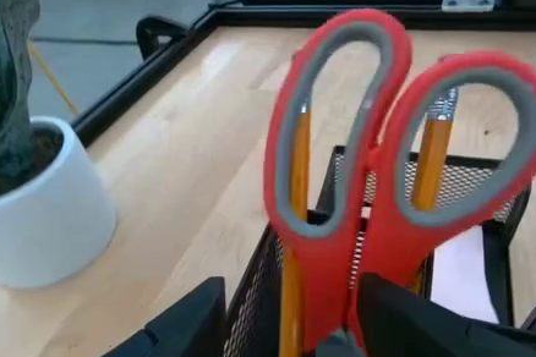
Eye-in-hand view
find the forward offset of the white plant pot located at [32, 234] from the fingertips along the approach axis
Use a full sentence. The white plant pot lies ahead of the gripper tips, along the gripper axis, by 0.118 m.
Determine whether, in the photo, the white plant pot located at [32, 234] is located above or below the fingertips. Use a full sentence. In the photo, the white plant pot located at [32, 234] is above the fingertips.
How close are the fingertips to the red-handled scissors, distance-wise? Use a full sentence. The red-handled scissors sit 0.035 m from the gripper's fingertips.
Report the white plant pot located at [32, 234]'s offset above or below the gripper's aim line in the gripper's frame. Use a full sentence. The gripper's vertical error to the white plant pot located at [32, 234], expressed in its own frame, is 0.032 m down.
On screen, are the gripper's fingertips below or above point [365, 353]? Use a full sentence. The gripper's fingertips appear above point [365, 353] in the picture.
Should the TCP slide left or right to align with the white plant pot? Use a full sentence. The side of the gripper that the white plant pot is on is the left.
